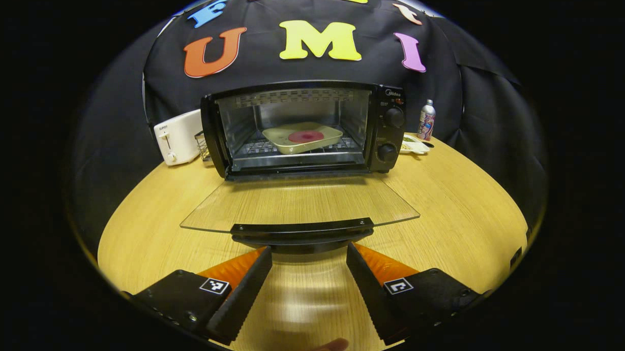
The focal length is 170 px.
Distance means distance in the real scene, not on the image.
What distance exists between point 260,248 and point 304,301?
79mm

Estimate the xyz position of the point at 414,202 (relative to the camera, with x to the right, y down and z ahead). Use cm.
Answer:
(17.5, 5.2, 23.5)

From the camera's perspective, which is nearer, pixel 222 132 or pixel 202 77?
pixel 222 132

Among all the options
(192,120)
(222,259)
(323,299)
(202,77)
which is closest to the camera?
(323,299)

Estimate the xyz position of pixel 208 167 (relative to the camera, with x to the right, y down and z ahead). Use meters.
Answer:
(-0.264, -0.025, 0.351)

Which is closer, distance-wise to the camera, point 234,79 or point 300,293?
point 300,293

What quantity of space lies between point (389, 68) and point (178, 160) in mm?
861

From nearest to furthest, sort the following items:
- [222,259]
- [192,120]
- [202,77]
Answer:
[222,259] < [192,120] < [202,77]

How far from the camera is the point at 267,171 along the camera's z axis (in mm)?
269

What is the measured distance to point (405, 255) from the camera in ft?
0.497

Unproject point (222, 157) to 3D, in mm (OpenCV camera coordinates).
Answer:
(-158, -37, 253)

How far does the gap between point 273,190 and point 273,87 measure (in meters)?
0.186

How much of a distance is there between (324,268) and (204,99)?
1.000ft

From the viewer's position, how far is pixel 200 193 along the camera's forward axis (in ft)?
0.862

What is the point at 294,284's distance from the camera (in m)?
0.131

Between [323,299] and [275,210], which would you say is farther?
[275,210]

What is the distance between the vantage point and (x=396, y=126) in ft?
0.730

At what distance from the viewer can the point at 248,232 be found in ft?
0.433

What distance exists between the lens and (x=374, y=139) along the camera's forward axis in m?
0.242

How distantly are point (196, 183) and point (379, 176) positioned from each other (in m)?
0.388

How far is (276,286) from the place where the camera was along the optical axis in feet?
0.416

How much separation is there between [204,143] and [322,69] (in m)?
0.501

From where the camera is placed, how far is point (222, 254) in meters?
0.156
